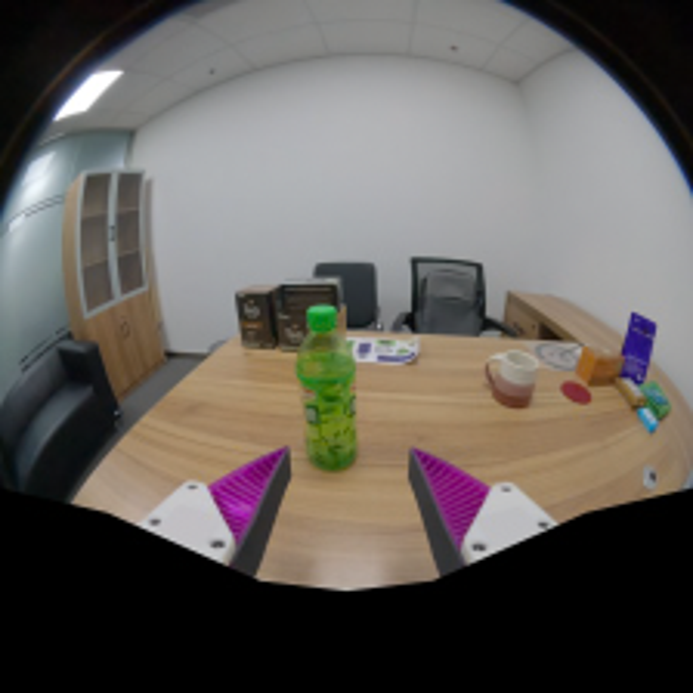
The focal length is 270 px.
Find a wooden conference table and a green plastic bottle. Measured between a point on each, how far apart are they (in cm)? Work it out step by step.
Wooden conference table: pixel (372, 512), depth ≈ 25.8 cm
Green plastic bottle: pixel (326, 394), depth ≈ 26.9 cm
Difference across the image ≈ 14.4 cm
Depth difference = 26.9 − 25.8 = 1.1 cm
Distance = √(difference across the image² + depth difference²) = √(14.4² + 1.1²) = 14.4 cm
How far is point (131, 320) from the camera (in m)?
1.720
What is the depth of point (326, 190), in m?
1.563
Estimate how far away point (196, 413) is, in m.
0.418
